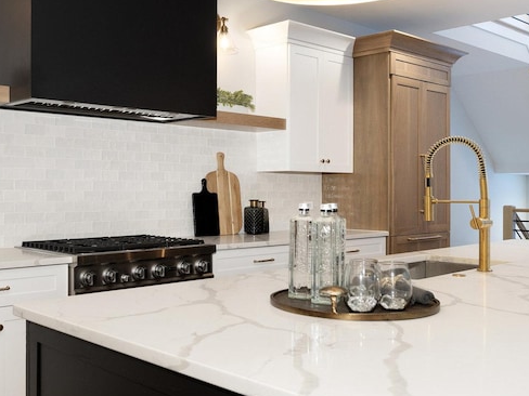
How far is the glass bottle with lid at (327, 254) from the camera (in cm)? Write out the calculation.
Edge pixels: (327, 203), (326, 305)
Real size ≈ 27.2 cm
Size in the image = √((327 - 326)² + (305 - 203)²) = 102 px
Focal length ≈ 640 px
Depth = focal length × real size / size in the image = 640 × 27.2 / 102 = 170.7 cm
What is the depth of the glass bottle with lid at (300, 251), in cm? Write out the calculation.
Edge pixels: (300, 203), (300, 298)
Real size ≈ 26.2 cm
Size in the image = 298 - 203 = 95 px
Depth = focal length × real size / size in the image = 640 × 26.2 / 95 = 176.5 cm
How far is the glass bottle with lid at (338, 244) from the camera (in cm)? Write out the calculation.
Edge pixels: (337, 204), (341, 286)
Real size ≈ 22.2 cm
Size in the image = √((341 - 337)² + (286 - 204)²) = 82 px
Depth = focal length × real size / size in the image = 640 × 22.2 / 82 = 173.3 cm
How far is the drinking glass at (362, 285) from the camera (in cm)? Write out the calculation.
Edge pixels: (361, 258), (361, 312)
Real size ≈ 14.2 cm
Size in the image = 312 - 258 = 54 px
Depth = focal length × real size / size in the image = 640 × 14.2 / 54 = 168.3 cm
